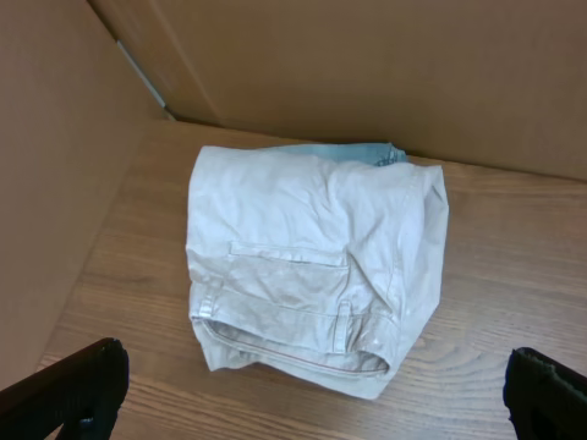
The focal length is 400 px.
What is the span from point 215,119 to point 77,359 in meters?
0.593

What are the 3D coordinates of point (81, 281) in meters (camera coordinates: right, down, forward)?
(-0.296, 0.087, 0.572)

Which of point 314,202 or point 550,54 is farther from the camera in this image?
point 314,202

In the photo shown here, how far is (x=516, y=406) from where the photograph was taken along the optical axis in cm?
8.7

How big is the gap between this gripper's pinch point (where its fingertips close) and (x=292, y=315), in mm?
323

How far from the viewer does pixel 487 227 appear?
51.6 centimetres

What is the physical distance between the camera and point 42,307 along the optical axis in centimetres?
52.9

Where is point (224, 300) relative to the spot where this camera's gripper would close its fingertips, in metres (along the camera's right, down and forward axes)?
(-0.073, 0.046, 0.306)

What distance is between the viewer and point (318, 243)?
0.444 m

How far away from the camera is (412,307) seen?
0.417 metres

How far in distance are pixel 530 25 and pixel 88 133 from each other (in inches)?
20.91

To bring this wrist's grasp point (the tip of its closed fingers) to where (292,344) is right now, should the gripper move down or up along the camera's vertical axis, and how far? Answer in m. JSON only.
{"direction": "down", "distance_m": 0.088}

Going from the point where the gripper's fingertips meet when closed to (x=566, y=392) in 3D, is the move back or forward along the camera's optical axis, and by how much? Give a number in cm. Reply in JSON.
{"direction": "back", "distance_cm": 2.5}

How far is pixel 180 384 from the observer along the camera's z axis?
49.4 centimetres

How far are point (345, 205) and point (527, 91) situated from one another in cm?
22.4

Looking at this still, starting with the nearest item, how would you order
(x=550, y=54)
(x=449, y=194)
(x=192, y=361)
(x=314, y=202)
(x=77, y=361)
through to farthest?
(x=77, y=361) < (x=550, y=54) < (x=314, y=202) < (x=192, y=361) < (x=449, y=194)

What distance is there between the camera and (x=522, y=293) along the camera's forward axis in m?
0.475

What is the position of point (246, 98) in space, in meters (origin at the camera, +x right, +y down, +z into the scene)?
(-0.065, -0.171, 0.564)

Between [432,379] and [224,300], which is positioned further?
[432,379]

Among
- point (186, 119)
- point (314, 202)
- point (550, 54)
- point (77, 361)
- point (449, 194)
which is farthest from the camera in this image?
point (186, 119)

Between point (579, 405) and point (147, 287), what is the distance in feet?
1.802

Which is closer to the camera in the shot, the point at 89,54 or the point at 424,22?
the point at 424,22

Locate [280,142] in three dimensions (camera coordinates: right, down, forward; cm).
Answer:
(-1.9, -12.1, 62.2)

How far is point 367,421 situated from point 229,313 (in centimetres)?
20.8

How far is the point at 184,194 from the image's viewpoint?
1.985 feet

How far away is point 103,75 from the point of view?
0.555 m

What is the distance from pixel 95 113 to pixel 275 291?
14.11 inches
